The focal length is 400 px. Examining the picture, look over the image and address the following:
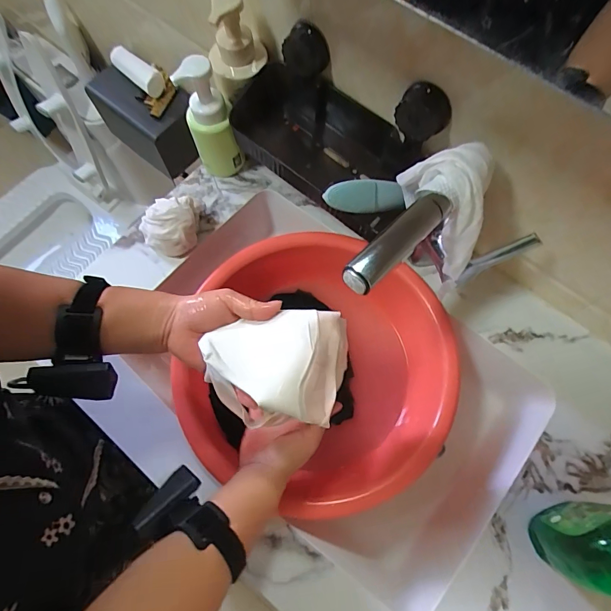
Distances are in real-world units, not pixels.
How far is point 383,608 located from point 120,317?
16.36 inches

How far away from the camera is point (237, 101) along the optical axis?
0.534m

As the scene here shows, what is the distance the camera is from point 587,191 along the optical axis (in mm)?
374

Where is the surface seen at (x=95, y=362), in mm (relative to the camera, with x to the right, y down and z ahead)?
(-202, 55, 382)

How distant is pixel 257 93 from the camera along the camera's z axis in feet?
1.707

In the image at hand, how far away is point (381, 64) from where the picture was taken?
27.97 inches

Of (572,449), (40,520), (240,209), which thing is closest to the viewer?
(40,520)

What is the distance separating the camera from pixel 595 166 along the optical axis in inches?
13.54

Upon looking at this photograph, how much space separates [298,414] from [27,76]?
1.275 m

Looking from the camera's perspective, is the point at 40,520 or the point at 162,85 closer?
the point at 40,520

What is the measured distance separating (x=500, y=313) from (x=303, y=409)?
1.053ft

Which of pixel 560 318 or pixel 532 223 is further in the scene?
pixel 560 318

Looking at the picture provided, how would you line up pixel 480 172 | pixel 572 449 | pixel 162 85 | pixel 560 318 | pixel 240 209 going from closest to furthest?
1. pixel 480 172
2. pixel 572 449
3. pixel 560 318
4. pixel 240 209
5. pixel 162 85

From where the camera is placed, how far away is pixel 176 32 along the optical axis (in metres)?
0.691

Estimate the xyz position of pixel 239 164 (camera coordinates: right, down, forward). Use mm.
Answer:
(-102, -218, 614)

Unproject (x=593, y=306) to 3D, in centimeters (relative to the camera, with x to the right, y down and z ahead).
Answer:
(35.1, 0.2, 48.3)

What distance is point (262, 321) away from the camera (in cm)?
39.8

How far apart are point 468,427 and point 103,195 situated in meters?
1.302

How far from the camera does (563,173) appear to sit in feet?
1.261

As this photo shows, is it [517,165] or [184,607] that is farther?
[517,165]

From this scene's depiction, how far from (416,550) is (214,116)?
2.049 feet

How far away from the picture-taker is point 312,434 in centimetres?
43.8

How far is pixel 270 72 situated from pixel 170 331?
345mm
